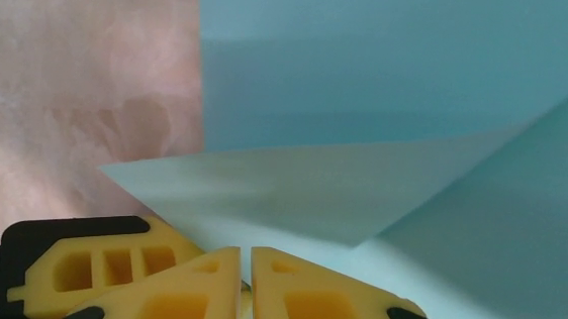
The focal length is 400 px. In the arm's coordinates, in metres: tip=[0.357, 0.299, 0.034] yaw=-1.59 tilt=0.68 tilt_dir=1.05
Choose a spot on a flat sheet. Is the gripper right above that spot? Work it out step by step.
Flat sheet: at (355, 21)
Where the gripper would land: (293, 231)
Error right in the picture ≈ 0.016 m
Error up in the picture ≈ 0.057 m
Picture right, in the arm's axes = (cos(yaw), sin(yaw)) = (cos(-1.59), sin(-1.59)) = (-0.019, -1.000)
Picture up, in the arm's axes = (-sin(yaw), cos(yaw)) = (1.000, -0.019)
Move = error right * picture right + error up * picture up = 0.016 * (-0.019, -1.000) + 0.057 * (1.000, -0.019) = (0.057, -0.017) m
Goal = tip + move = (0.357, 0.299) + (0.057, -0.017) = (0.414, 0.282) m
Length of the move = sqrt(0.057^2 + (-0.017)^2) = 0.059 m
Lined up (within 0.02 m)? 0.059 >= 0.02, so no
